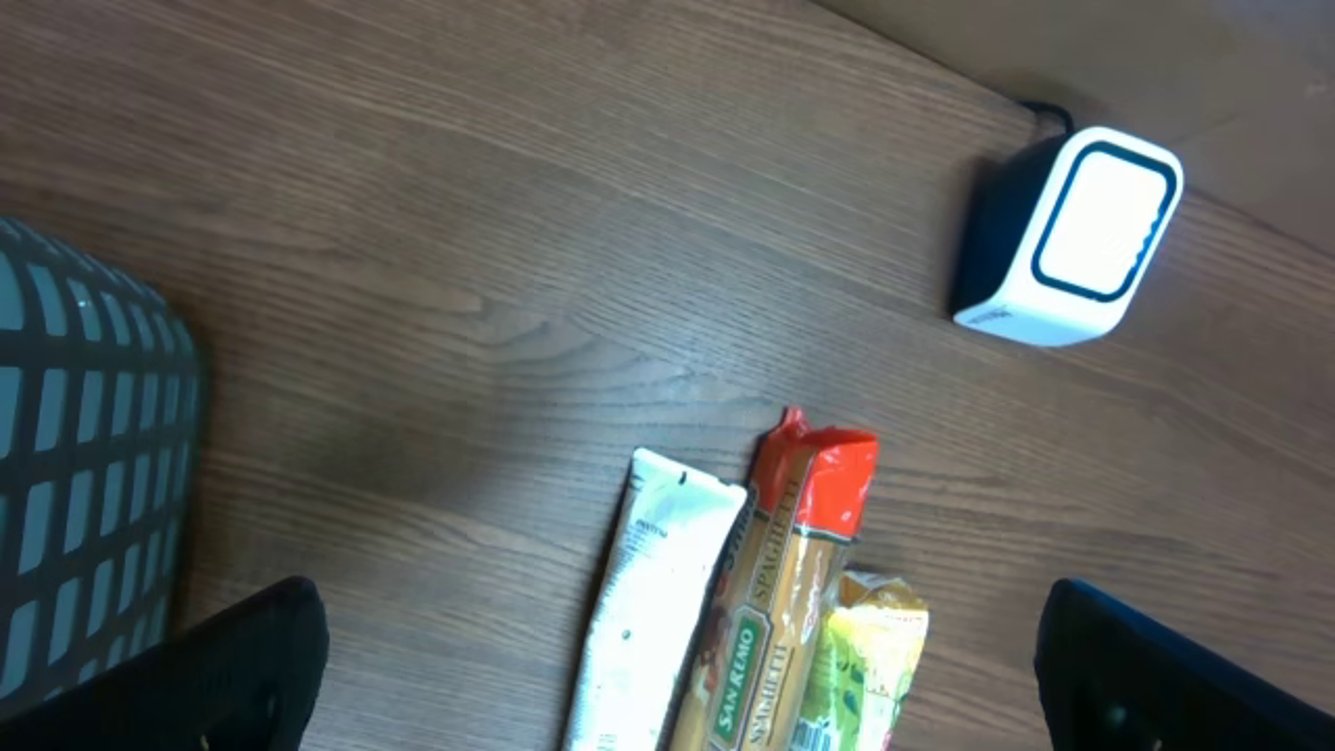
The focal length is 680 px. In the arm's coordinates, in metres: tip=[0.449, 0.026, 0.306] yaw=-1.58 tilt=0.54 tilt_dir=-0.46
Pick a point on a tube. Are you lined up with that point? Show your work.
Tube: pixel (678, 503)
Going straight down, the gripper lands at: (534, 445)
Error right in the image: about 0.078 m
Error up in the image: about -0.030 m
Image right, in the arm's axes = (cos(yaw), sin(yaw)) = (cos(-1.58), sin(-1.58)) = (-0.009, -1.000)
Image up, in the arm's axes = (-sin(yaw), cos(yaw)) = (1.000, -0.009)
Move = error right * image right + error up * image up = 0.078 * (-0.009, -1.000) + (-0.030) * (1.000, -0.009) = (-0.031, -0.078) m
New position = tip + move = (0.449, 0.026) + (-0.031, -0.078) = (0.418, -0.052) m
Distance to move = sqrt((-0.031)^2 + (-0.078)^2) = 0.084 m
Lined up (within 0.02 m)? 0.084 >= 0.02, so no
